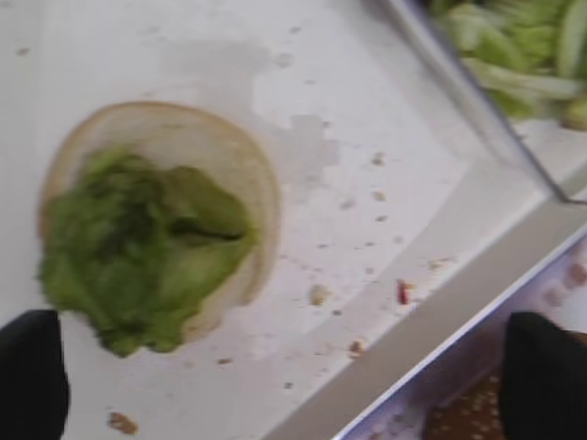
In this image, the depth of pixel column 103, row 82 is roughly 9.4 inches.
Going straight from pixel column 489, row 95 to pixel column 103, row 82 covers 5.7 inches.
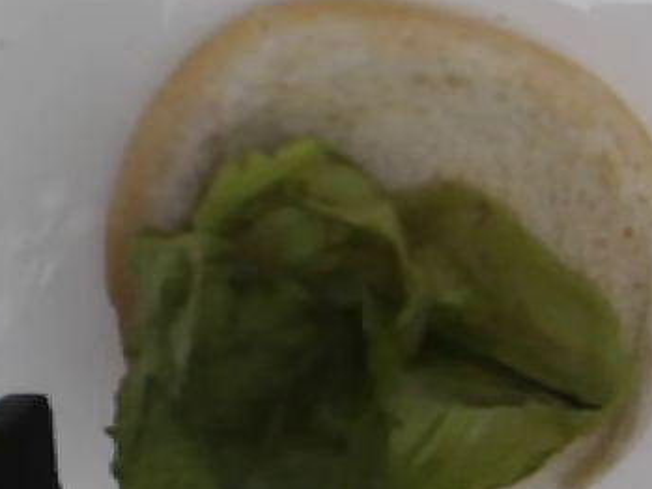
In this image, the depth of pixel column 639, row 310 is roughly 5.4 inches.
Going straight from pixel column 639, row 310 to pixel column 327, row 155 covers 2.1 inches.
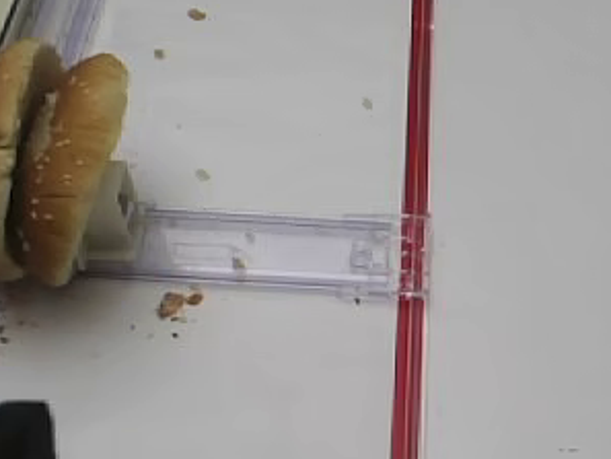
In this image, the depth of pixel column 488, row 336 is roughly 15.3 inches.
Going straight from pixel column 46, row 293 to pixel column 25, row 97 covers 3.5 inches.
